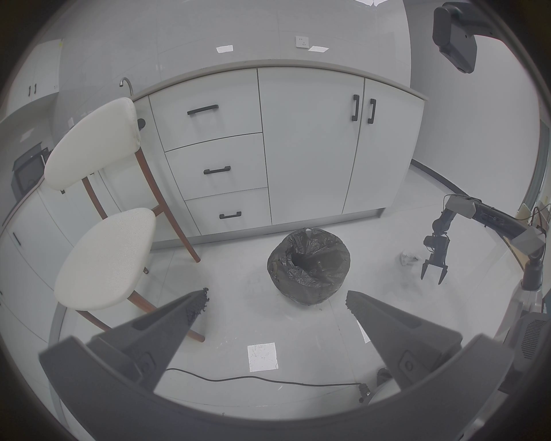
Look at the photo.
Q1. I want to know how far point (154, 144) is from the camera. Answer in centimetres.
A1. Depth: 41.6 centimetres.

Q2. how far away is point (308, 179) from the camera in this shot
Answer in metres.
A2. 0.628 metres from the camera.

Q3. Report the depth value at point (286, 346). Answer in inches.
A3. Around 17.3 inches.

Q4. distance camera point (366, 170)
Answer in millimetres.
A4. It's 631 millimetres away.

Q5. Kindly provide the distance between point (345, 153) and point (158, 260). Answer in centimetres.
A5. Around 115.3 centimetres, point to point.

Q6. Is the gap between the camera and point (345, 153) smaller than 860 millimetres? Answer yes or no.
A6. Yes.

